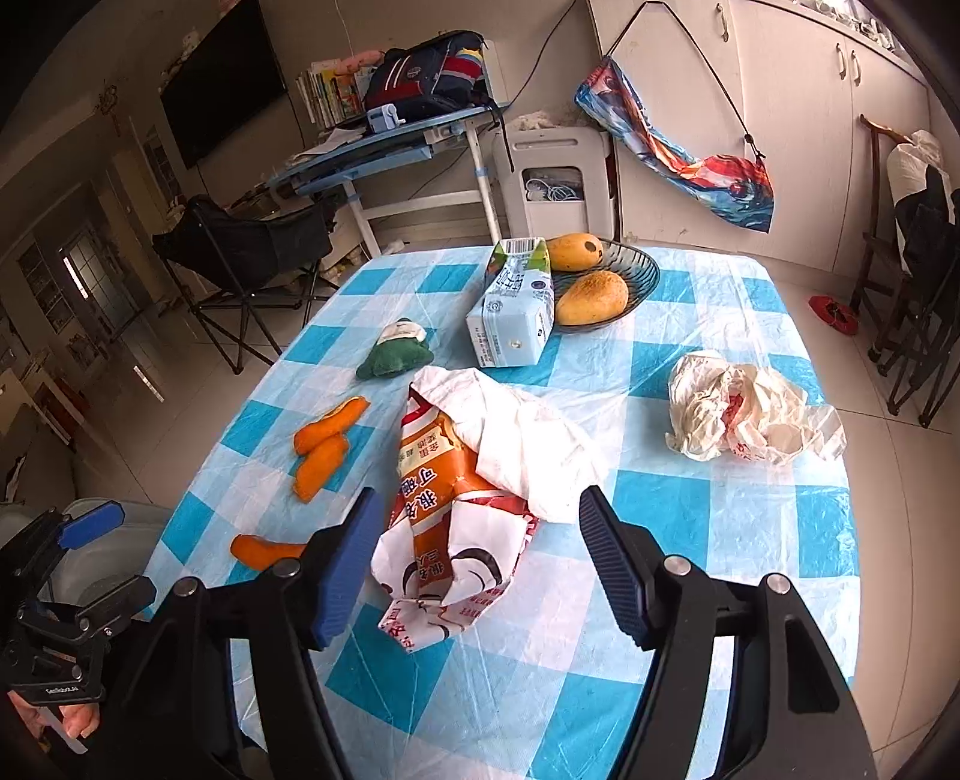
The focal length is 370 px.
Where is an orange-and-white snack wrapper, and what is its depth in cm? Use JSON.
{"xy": [462, 510], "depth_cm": 15.1}
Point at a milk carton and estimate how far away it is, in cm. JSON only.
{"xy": [515, 306], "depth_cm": 22.6}
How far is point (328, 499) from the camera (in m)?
0.22
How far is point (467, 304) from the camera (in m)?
0.33
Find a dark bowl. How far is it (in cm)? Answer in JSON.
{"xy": [635, 270], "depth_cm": 29.8}
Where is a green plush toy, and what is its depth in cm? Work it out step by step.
Location: (398, 354)
Edge pixels: (365, 359), (427, 337)
Size in the image = sqrt((427 - 365)^2 + (359 - 337)^2) = 66 px
True size: about 5.2 cm
Distance = focal length * true size / size in the image = 370 * 5.2 / 66 = 29.2 cm
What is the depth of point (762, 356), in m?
0.21
